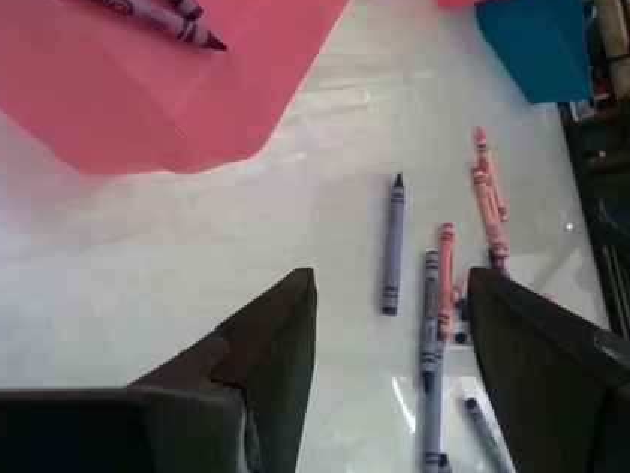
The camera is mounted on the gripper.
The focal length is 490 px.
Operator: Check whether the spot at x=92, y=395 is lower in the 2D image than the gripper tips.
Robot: yes
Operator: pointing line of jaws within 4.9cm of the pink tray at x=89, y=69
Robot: no
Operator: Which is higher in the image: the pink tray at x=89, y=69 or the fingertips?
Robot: the pink tray at x=89, y=69
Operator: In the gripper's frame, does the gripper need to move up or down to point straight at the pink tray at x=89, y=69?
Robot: up
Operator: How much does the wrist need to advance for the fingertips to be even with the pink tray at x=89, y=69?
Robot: 0.016m
